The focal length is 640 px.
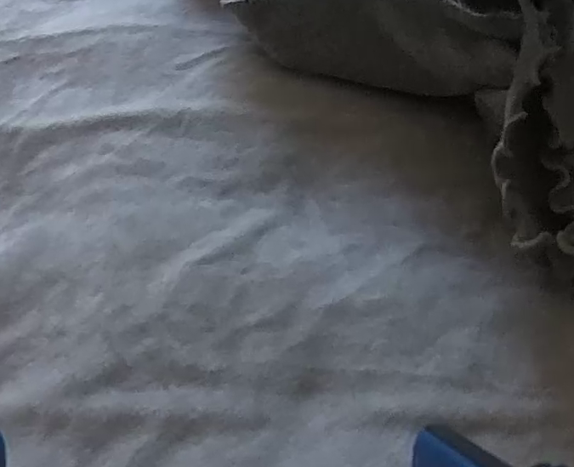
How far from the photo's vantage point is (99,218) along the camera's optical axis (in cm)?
20.3

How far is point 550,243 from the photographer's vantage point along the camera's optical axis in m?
0.190

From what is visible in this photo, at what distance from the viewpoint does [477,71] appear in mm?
231

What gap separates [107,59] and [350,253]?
13.5 centimetres

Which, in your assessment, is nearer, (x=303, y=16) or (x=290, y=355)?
(x=290, y=355)

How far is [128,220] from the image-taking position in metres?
0.203

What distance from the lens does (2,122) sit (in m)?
0.227

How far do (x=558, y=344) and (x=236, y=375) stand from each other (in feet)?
0.346

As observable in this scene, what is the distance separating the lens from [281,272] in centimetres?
19.8

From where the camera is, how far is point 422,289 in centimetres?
20.0

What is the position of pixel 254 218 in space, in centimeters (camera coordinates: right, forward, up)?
(-1.1, 21.1, 0.5)

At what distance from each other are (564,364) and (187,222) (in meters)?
0.132

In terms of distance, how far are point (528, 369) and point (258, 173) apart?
0.112 m

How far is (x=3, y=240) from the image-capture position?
193 mm

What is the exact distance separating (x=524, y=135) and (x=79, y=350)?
0.506 feet

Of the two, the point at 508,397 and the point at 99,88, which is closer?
the point at 508,397

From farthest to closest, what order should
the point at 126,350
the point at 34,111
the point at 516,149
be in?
1. the point at 34,111
2. the point at 516,149
3. the point at 126,350

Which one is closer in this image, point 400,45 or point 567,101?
point 567,101

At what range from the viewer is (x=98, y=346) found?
17.3cm

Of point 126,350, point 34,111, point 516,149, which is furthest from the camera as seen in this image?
point 34,111

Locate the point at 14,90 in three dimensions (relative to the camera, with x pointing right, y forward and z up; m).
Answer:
(-0.109, 0.239, 0.060)

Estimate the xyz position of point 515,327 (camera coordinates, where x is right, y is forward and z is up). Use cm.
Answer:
(7.5, 19.5, -2.9)
